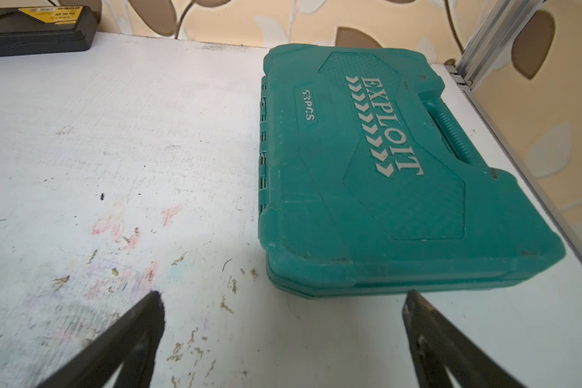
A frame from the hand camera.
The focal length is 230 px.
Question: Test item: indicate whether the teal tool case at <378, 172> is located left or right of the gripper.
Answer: right

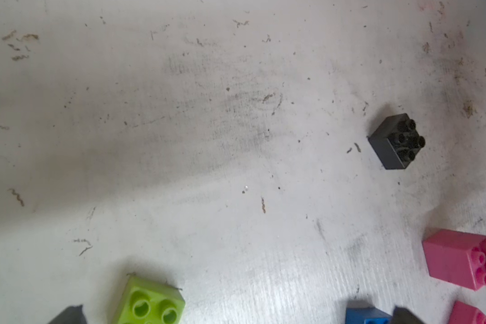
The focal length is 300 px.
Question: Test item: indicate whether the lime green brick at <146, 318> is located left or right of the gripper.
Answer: left

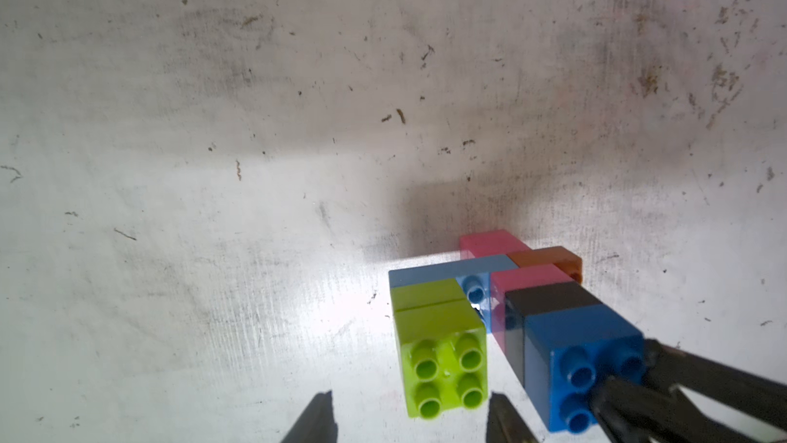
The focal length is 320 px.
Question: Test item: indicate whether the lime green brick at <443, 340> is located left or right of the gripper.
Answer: right

